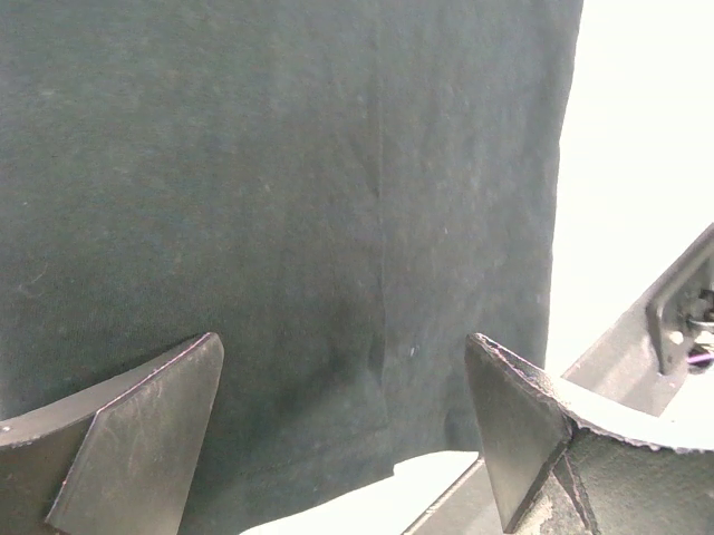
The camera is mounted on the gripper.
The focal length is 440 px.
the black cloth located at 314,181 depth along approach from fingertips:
47 millimetres.
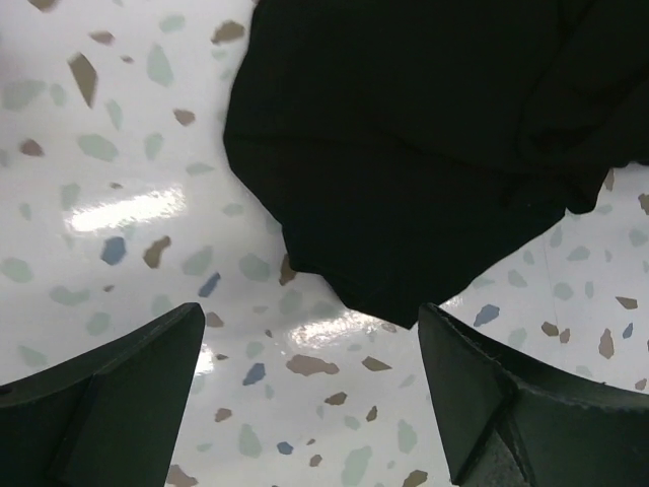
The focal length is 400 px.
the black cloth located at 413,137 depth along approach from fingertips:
94 millimetres.
